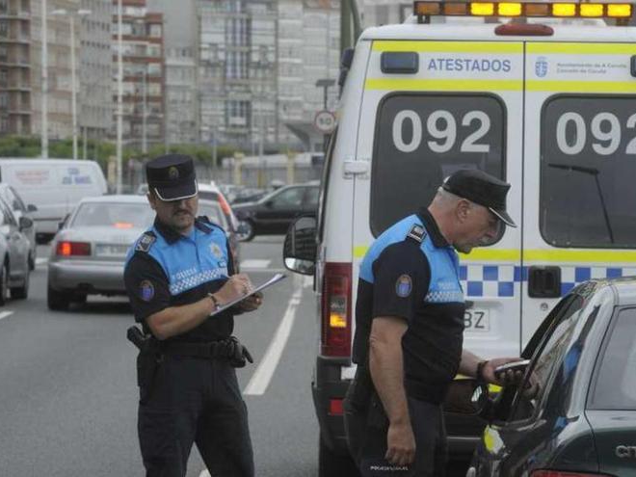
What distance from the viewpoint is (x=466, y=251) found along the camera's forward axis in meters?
12.2

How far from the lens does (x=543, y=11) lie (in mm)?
17396

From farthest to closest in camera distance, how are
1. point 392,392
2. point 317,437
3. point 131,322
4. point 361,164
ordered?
point 131,322
point 317,437
point 361,164
point 392,392

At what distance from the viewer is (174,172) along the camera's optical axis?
1297 centimetres

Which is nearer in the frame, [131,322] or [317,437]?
[317,437]

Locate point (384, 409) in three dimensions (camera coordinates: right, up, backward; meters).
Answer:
(0.21, -0.55, -12.10)

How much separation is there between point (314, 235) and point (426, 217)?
8310mm

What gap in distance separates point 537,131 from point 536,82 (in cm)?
23

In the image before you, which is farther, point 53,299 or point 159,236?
point 53,299

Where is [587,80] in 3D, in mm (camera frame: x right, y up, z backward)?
(1210, 710, -16973)

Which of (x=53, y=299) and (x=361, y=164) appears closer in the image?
(x=361, y=164)

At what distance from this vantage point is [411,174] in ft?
55.0

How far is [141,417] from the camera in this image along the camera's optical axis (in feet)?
43.2

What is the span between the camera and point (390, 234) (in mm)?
12295

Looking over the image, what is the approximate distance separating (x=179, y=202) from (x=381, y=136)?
382cm

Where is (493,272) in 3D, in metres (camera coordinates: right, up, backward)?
(0.79, -0.15, -16.95)

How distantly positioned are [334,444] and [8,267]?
31.5m

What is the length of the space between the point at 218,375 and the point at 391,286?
1333 millimetres

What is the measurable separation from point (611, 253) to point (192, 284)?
4093 millimetres

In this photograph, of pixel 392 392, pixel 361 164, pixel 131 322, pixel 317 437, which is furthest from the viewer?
pixel 131 322

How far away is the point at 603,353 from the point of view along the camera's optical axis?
10149 mm

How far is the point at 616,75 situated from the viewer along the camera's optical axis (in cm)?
1697

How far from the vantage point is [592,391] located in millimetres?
9923
